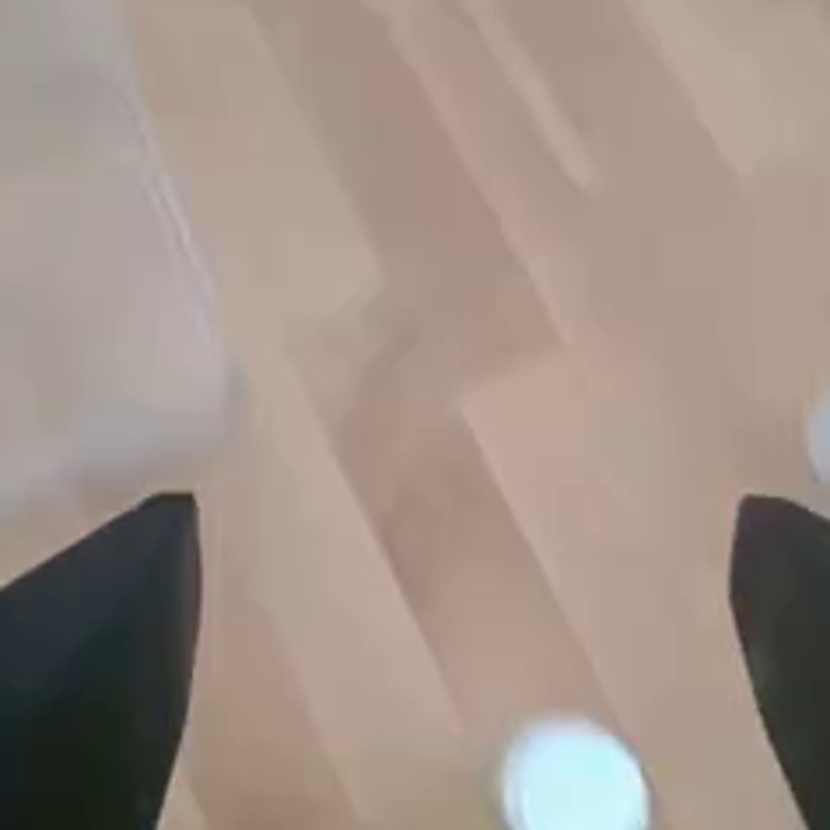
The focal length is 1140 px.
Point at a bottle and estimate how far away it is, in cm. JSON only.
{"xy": [572, 800], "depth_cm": 37.1}
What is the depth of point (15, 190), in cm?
46.8
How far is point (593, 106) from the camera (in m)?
0.467
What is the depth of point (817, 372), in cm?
42.6
